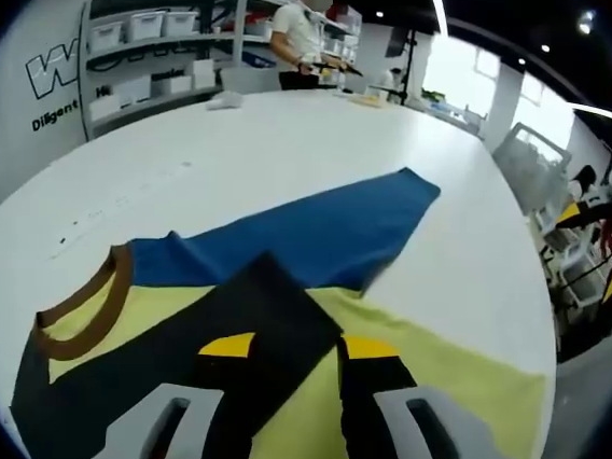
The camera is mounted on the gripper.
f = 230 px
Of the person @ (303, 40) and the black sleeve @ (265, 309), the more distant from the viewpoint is the person.
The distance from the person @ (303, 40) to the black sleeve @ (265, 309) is 1.50 metres.
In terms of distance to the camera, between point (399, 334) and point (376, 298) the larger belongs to point (376, 298).
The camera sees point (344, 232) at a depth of 0.23 metres.
